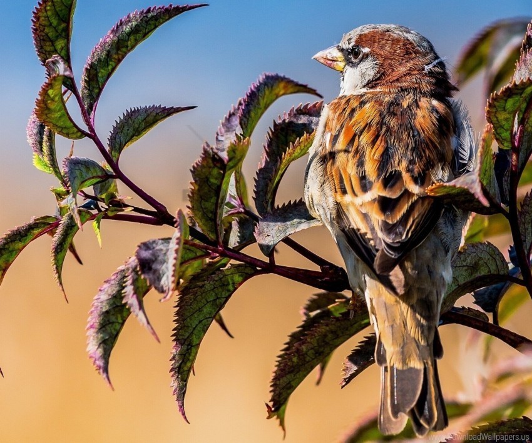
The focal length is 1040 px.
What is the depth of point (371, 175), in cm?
37.7
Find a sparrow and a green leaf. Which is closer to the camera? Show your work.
Sparrow: at (392, 202), depth ~ 36.1 cm
Green leaf: at (199, 317), depth ~ 31.1 cm
Depths: 31.1 < 36.1
Answer: green leaf
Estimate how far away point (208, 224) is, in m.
0.31
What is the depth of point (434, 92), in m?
0.44
